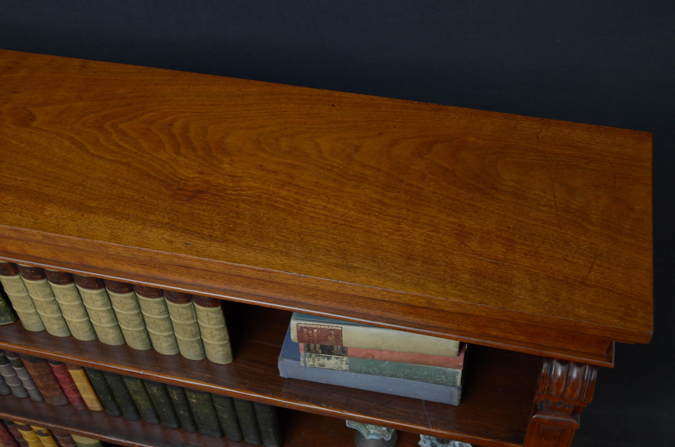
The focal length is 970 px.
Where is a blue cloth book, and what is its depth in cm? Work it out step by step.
Location: (362, 379)
Edge pixels: (279, 360), (459, 398)
Apparent size = √((459 - 279)² + (398 - 360)²) = 184 px
Actual size ≈ 25.6 cm
Depth = focal length · actual size / apparent size = 970 · 25.6 / 184 = 135.0 cm
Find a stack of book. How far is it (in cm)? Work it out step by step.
Location: (372, 358)
Edge pixels: (284, 344), (462, 375)
Apparent size = √((462 - 284)² + (375 - 344)²) = 181 px
Actual size ≈ 24.2 cm
Depth = focal length · actual size / apparent size = 970 · 24.2 / 181 = 129.7 cm
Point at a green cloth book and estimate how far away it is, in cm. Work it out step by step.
Location: (383, 368)
Edge pixels: (299, 358), (460, 378)
Apparent size = √((460 - 299)² + (378 - 358)²) = 162 px
Actual size ≈ 21.9 cm
Depth = focal length · actual size / apparent size = 970 · 21.9 / 162 = 131.1 cm
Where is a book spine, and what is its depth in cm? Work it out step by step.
Location: (368, 337)
Edge pixels: (291, 328), (458, 348)
Apparent size = √((458 - 291)² + (348 - 328)²) = 168 px
Actual size ≈ 21.9 cm
Depth = focal length · actual size / apparent size = 970 · 21.9 / 168 = 126.4 cm
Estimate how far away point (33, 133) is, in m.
1.301
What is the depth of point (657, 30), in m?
1.371
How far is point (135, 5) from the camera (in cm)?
152.6
